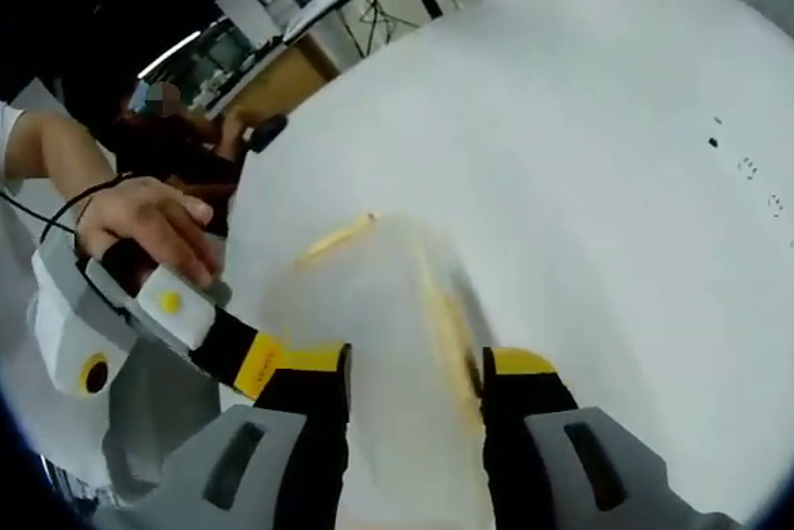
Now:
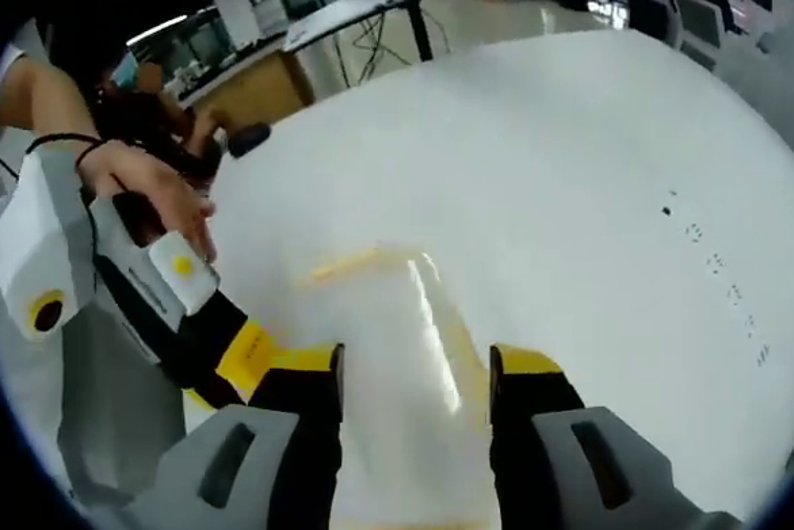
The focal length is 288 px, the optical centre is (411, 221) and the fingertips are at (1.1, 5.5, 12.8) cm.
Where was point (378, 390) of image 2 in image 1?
[384, 373]
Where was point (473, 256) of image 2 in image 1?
[481, 212]
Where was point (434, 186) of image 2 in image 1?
[440, 144]
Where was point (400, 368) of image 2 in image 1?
[406, 348]
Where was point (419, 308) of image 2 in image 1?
[423, 277]
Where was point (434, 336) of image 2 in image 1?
[439, 310]
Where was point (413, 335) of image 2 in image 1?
[418, 309]
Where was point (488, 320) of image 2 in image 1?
[499, 285]
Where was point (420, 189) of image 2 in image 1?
[426, 149]
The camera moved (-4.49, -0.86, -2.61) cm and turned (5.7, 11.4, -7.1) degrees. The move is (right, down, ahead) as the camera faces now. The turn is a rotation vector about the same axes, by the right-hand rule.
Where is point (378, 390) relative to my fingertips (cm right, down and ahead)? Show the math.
In image 1: (384, 373)
Lens distortion: noticeable, but triangulation still works here
Without the rotation = (384, 373) rotated by (-5.7, -11.4, 7.1) degrees = (298, 412)
Parallax in x = 298 - 378 = -80 px
Pixels from centre = 298 - 411 = -113 px
Depth = (focal length * move right - pixels from centre * move ahead) / parallax = (288 * (-4.49) - (-113) * (-2.61)) / (-80) = (-1293.12 - 294.93) / (-80) = -1588.05 / (-80) = 19.9 cm
Right of the camera: about -2.6 cm
Down from the camera: about 13.4 cm
From the fingertips = (right, down, depth) - fingertips = (-2.6, 13.4, 19.9) - (1.1, 5.5, 12.8) = (-3.7, 7.9, 7.1) cm
Between the fingers? no
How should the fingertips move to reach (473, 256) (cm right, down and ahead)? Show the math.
In image 1: (481, 212)
Lens distortion: small
Without the rotation = (481, 212) rotated by (-5.7, -11.4, 7.1) degrees = (421, 246)
Parallax in x = 421 - 473 = -52 px
Pixels from centre = 421 - 411 = 10 px
Depth = (focal length * move right - pixels from centre * move ahead) / parallax = (288 * (-4.49) - 10 * (-2.61)) / (-52) = (-1293.12 - (-26.1)) / (-52) = -1267.02 / (-52) = 24.4 cm
Right of the camera = (x - centre x) * depth / focal length = (473 - 411) * 24.4 / 288 = 5.3 cm
Down from the camera = (y - centre y) * depth / focal length = (256 - 221) * 24.4 / 288 = 3.0 cm
From the fingertips = (right, down, depth) - fingertips = (5.3, 3.0, 24.4) - (1.1, 5.5, 12.8) = (4.2, -2.5, 11.6) cm
Between the fingers? no
